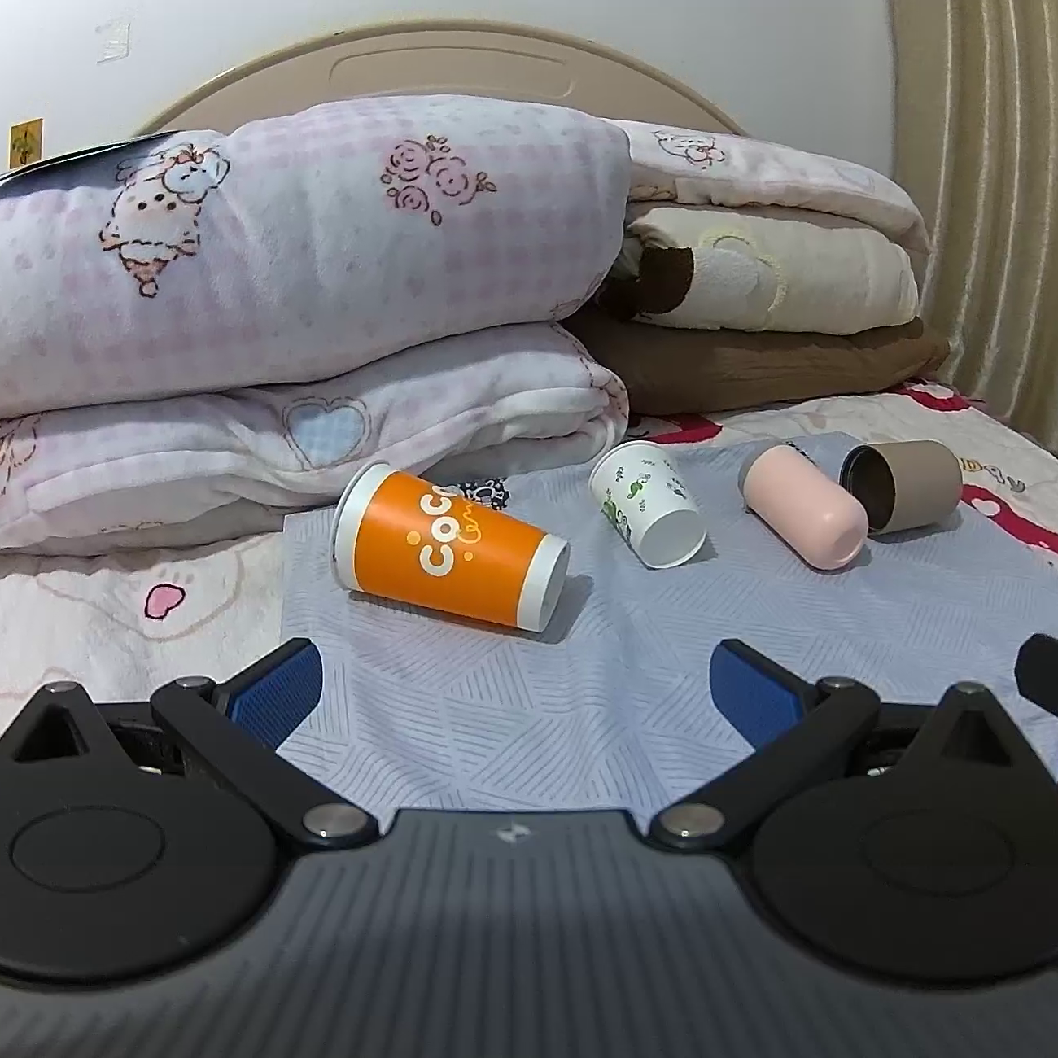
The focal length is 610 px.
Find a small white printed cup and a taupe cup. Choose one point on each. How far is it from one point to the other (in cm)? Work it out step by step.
Small white printed cup: pixel (648, 513), depth ~ 41.0 cm
Taupe cup: pixel (906, 483), depth ~ 41.5 cm
Difference in the image plane ~ 22.8 cm
Depth difference = 41.5 - 41.0 = 0.5 cm
Straight-line distance = sqrt(difference in the image plane**2 + depth difference**2) = sqrt(22.8**2 + 0.5**2) = 22.8 cm
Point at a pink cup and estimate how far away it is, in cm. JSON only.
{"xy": [803, 503], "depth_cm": 41.8}
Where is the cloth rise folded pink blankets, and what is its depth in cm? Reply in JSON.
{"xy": [274, 324], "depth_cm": 41.3}
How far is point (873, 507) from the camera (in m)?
0.446
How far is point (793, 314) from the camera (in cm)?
68.4
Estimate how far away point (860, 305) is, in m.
0.702
